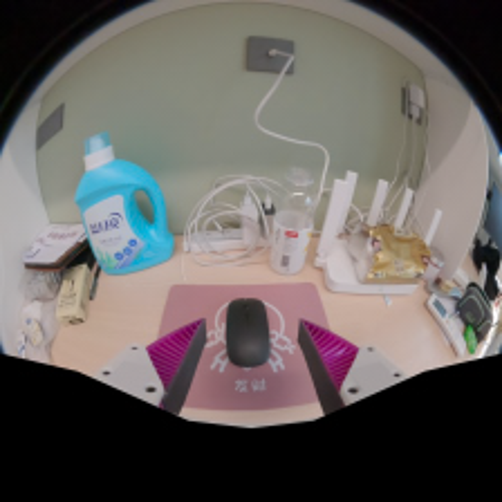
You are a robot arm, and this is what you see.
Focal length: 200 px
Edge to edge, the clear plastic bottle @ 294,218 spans 6 cm.
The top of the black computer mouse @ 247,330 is 4 cm above the table.
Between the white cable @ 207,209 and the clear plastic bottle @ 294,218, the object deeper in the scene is the white cable.
